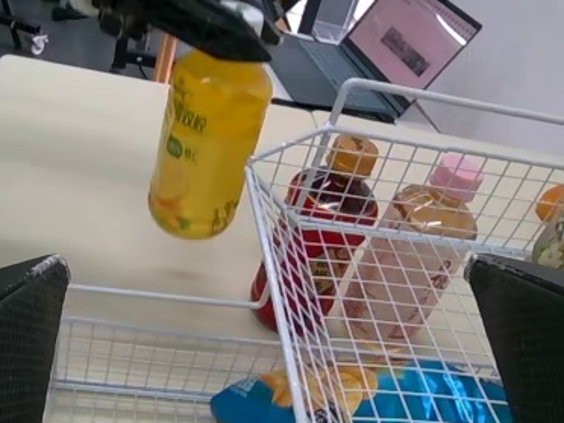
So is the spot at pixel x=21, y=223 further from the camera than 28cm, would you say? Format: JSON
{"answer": true}
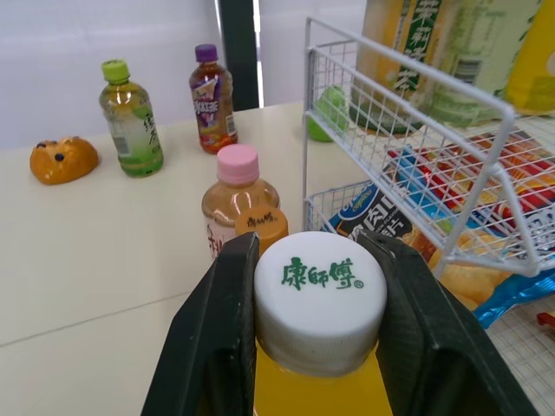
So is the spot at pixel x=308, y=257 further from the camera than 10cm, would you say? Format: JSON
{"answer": false}
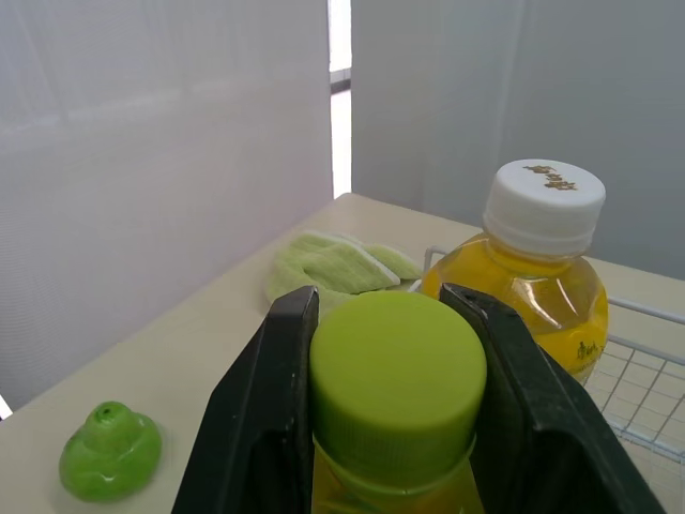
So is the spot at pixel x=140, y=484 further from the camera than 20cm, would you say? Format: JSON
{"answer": true}
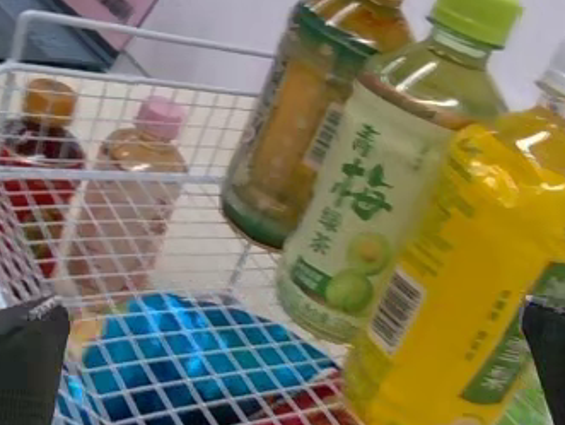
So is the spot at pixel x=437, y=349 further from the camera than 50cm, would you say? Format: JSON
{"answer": false}
